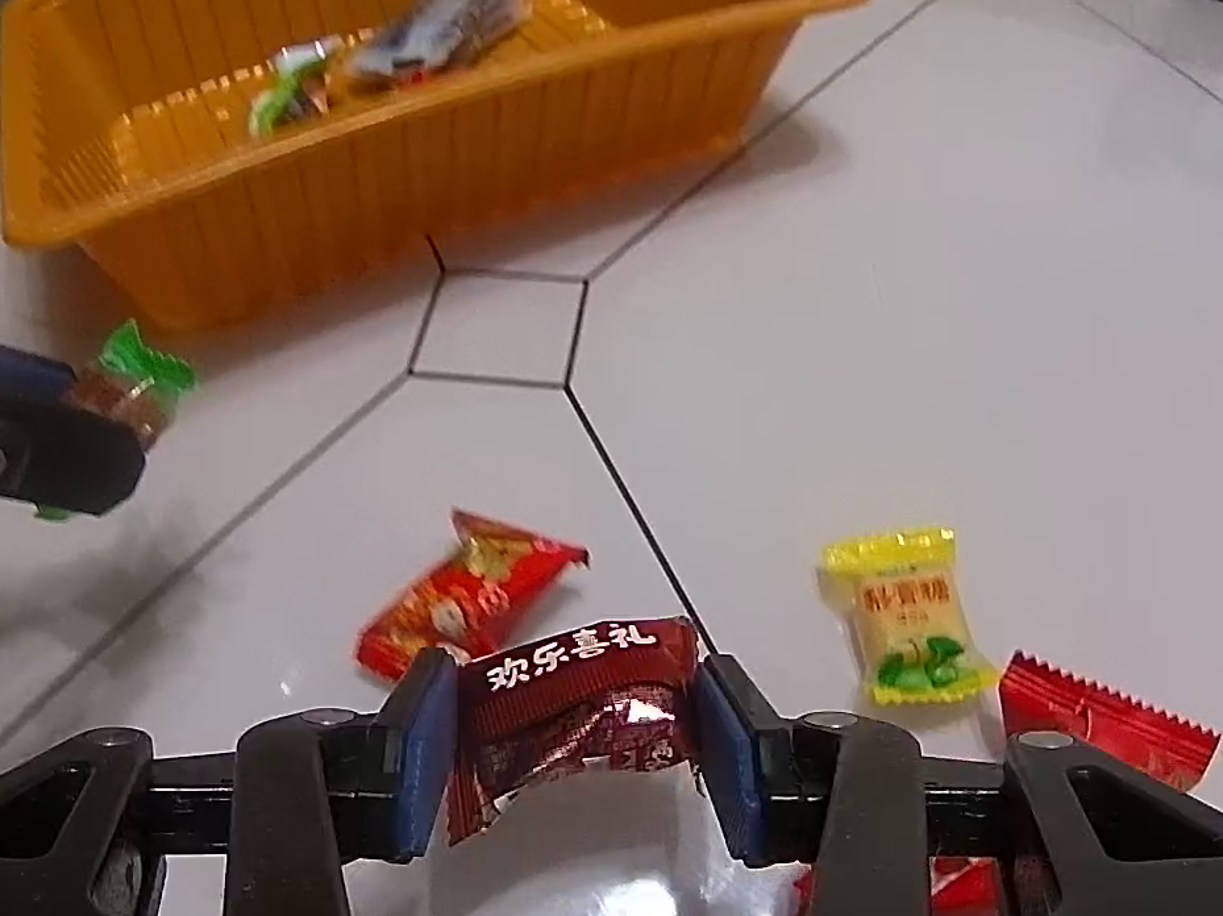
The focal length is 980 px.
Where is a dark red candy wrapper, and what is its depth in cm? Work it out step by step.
Location: (589, 696)
Edge pixels: (537, 641), (583, 769)
Apparent size = √((583 − 537)² + (769 − 641)²) = 136 px
True size ≈ 1.9 cm
Depth = focal length × true size ÷ apparent size = 980 × 1.9 ÷ 136 = 13.7 cm
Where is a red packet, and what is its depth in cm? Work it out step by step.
Location: (464, 602)
Edge pixels: (375, 673), (527, 530)
Apparent size = √((527 − 375)² + (673 − 530)²) = 209 px
True size ≈ 4.5 cm
Depth = focal length × true size ÷ apparent size = 980 × 4.5 ÷ 209 = 21.1 cm
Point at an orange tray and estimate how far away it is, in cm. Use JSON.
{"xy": [288, 221], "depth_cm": 26.4}
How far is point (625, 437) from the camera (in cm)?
25.5
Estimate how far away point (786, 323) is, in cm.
28.2
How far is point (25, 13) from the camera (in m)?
0.320
